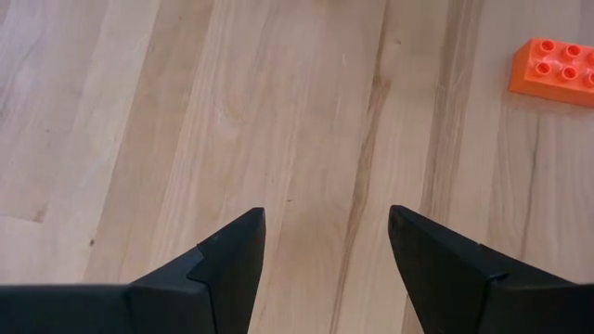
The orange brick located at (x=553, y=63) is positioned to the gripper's right.
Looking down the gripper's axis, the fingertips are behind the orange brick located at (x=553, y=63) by 114 mm.
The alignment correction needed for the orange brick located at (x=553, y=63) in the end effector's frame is 158 mm to the right and 55 mm up.
